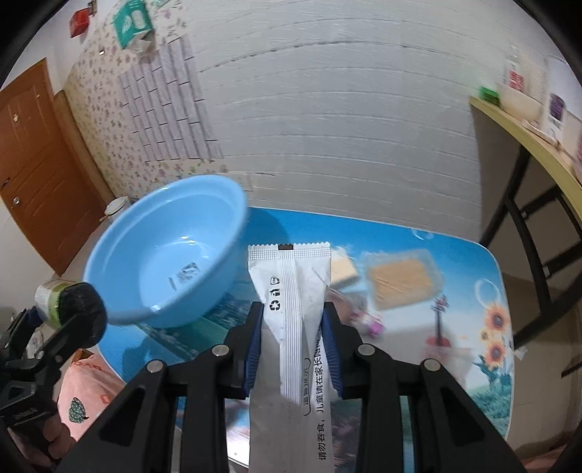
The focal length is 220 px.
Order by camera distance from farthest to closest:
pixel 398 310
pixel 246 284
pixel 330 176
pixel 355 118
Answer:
pixel 330 176, pixel 355 118, pixel 246 284, pixel 398 310

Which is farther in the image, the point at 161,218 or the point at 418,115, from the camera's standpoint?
the point at 418,115

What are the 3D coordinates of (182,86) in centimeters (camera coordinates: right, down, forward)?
(-43.6, -65.3, 62.9)

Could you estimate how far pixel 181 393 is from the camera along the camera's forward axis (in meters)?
0.06

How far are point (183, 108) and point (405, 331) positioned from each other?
102.7 centimetres

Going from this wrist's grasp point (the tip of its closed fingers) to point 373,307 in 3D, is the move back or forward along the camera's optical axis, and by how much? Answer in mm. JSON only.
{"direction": "forward", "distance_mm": 94}

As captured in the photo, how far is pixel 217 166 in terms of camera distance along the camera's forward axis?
906mm

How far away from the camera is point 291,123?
0.64 m

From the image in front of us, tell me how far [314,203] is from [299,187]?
3.44 inches

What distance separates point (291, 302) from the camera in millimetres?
111

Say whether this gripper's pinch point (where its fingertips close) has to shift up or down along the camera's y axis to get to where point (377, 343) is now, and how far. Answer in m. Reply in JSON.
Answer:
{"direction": "down", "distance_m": 0.056}

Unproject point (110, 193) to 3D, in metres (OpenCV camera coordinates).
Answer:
(-1.782, -0.551, 1.586)

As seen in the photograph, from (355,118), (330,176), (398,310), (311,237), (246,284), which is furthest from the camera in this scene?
(330,176)

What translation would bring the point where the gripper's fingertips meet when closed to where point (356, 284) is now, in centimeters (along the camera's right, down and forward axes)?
(7.3, 0.3, 11.8)

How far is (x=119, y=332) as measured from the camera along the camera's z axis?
0.23m

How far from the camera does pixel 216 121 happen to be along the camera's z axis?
72.1cm

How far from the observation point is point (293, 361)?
94 millimetres

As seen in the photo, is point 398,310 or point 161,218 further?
point 161,218

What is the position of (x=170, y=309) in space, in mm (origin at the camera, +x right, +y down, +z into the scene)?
(-108, 53, 173)

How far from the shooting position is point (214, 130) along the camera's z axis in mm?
762

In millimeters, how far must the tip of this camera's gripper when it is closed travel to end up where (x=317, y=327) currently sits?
25

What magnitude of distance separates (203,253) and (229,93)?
2.082ft

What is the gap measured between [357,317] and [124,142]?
1590 millimetres

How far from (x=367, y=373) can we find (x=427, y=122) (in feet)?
2.15

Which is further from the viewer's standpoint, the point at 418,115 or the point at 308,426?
the point at 418,115

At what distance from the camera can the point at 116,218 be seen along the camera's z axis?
134.7 cm

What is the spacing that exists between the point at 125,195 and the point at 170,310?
2.02 metres
